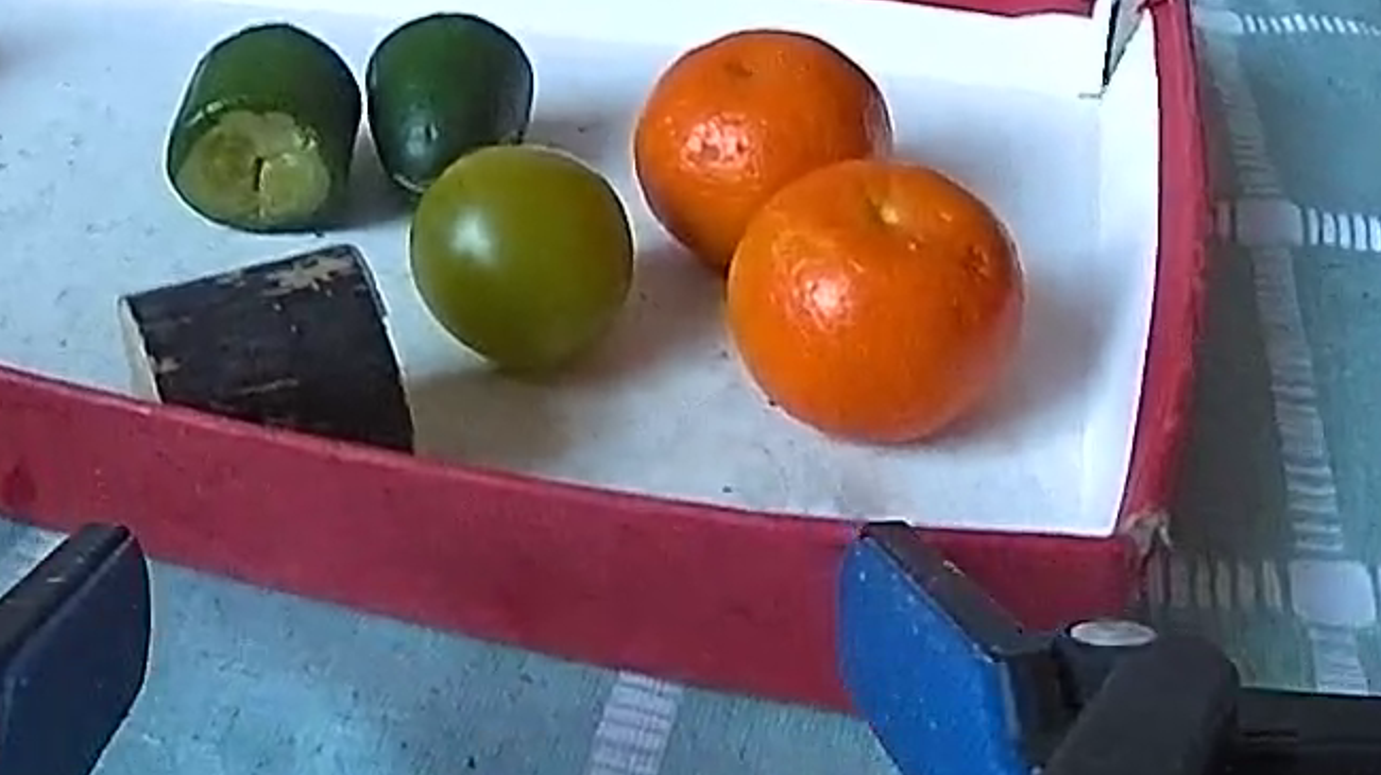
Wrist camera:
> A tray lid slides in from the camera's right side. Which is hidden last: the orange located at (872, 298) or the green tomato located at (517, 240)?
the green tomato
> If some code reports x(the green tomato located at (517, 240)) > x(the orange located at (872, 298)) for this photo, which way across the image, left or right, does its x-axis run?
left
